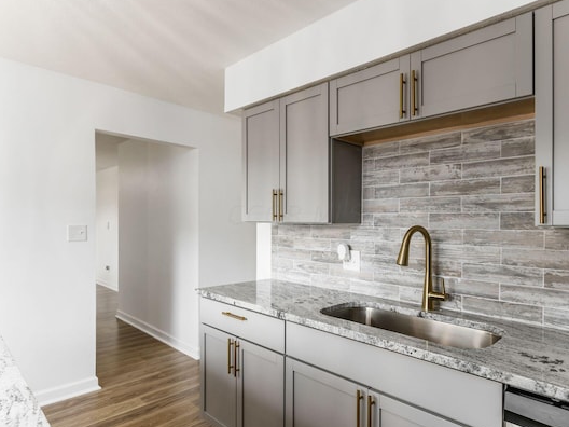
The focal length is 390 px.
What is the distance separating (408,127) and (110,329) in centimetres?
424

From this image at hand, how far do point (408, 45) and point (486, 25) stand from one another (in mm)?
316

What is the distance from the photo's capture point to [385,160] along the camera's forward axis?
7.17 ft

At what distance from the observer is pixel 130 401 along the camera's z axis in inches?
112

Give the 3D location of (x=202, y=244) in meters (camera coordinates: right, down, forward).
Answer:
(-0.80, 0.30, 3.80)

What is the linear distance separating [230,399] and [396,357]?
117 centimetres

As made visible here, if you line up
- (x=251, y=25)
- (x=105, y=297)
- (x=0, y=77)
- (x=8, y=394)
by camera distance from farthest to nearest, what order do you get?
(x=105, y=297)
(x=0, y=77)
(x=251, y=25)
(x=8, y=394)

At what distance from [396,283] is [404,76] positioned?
107cm

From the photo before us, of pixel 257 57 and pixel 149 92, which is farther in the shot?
pixel 149 92

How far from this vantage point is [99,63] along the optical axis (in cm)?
269

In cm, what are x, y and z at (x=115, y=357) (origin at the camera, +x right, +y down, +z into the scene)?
(-160, 137, 373)

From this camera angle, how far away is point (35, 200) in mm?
2779

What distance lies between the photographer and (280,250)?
278cm

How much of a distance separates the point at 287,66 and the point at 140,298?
355cm

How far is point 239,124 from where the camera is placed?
4088 mm

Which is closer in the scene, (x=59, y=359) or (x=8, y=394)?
(x=8, y=394)

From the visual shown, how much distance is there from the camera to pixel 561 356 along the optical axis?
123 centimetres

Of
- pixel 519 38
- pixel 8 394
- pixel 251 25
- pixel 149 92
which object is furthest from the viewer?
pixel 149 92

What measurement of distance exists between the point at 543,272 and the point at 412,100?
3.01 feet

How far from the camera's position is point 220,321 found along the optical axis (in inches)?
88.8

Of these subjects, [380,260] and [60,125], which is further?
[60,125]

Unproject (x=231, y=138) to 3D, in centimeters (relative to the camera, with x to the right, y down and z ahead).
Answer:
(-55, -78, 406)

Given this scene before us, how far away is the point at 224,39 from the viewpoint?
2336 mm
